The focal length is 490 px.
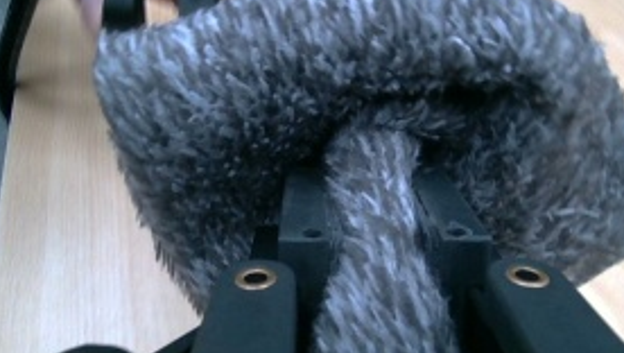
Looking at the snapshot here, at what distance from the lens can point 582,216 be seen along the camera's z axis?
92mm

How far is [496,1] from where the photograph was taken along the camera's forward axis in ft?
0.260

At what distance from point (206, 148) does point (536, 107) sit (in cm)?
5.7

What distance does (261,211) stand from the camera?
9.4cm

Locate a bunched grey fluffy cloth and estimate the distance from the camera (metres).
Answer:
(376,84), 0.081 metres

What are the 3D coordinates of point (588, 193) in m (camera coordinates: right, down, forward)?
(0.052, 0.003, 0.091)

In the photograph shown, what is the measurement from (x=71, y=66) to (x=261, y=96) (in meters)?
0.271

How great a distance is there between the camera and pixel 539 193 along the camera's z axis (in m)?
0.091

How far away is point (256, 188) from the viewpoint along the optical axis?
0.092 metres

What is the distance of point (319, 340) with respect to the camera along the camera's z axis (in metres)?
0.068

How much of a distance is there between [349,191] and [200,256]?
0.033 meters

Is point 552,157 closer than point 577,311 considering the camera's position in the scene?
No

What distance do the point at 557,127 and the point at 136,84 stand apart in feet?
0.238

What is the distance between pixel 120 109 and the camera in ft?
0.270

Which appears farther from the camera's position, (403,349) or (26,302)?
(26,302)

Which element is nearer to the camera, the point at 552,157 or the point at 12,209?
the point at 552,157

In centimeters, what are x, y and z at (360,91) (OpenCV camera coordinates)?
(0.8, -1.4, 8.2)

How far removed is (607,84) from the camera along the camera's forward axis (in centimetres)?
8.4
